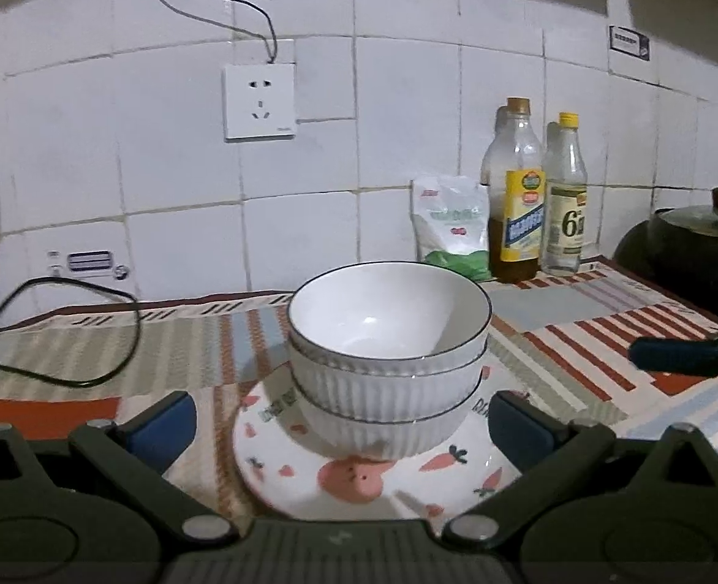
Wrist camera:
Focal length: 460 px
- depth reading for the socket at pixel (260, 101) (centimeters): 51
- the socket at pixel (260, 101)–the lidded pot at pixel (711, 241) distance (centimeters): 68
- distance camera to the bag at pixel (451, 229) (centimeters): 62
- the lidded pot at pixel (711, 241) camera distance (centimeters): 54
